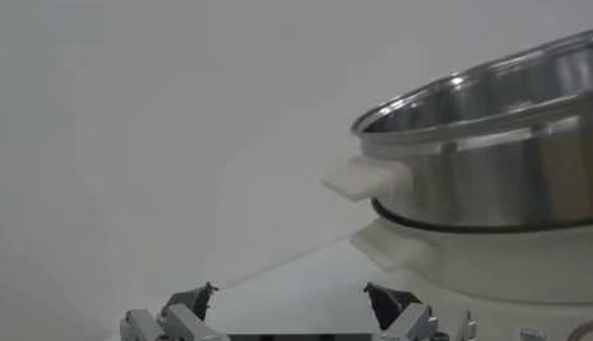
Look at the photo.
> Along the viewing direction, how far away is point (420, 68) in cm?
69.9
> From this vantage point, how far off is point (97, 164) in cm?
60.8
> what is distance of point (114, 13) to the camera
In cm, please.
58.0
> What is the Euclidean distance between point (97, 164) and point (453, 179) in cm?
52.2
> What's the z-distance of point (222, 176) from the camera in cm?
65.5
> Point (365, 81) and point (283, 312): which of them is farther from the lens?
point (365, 81)
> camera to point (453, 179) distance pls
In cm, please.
27.5
